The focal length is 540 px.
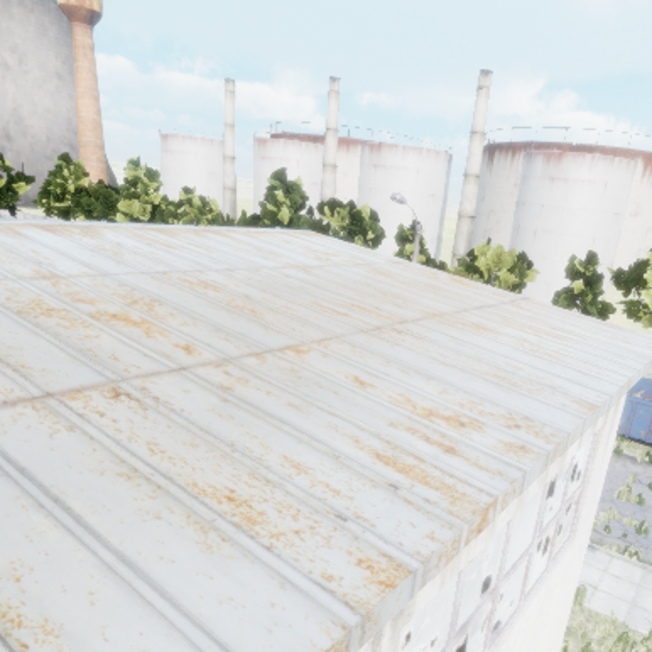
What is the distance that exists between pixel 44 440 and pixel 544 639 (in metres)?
8.50

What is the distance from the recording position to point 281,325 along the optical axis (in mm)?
6161

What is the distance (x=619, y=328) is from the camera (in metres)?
8.94

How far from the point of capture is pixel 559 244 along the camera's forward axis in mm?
61075

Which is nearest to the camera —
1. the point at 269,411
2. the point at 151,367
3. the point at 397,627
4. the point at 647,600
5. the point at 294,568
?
the point at 294,568

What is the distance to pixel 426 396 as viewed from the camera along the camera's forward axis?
477 centimetres

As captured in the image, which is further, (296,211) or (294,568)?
(296,211)

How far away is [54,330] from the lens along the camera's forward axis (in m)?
5.05

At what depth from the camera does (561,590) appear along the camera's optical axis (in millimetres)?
8265

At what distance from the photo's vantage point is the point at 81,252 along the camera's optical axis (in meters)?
7.91

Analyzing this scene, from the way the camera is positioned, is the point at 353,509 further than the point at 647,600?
No

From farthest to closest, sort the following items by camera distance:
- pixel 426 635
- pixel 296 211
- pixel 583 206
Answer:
pixel 583 206 > pixel 296 211 > pixel 426 635

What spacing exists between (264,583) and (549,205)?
66.2 m

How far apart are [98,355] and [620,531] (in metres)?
18.3

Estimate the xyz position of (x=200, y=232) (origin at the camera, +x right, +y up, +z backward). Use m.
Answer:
(-2.26, 1.67, -10.96)

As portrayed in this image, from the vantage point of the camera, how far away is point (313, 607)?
89.3 inches

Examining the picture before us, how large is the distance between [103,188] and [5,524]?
76655 millimetres

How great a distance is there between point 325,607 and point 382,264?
919 cm

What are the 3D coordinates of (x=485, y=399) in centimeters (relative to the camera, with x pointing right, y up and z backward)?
(152, -70, -489)

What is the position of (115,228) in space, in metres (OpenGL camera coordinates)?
(-3.38, 1.52, -9.87)

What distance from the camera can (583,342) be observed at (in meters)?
7.60

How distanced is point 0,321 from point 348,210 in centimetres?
4375
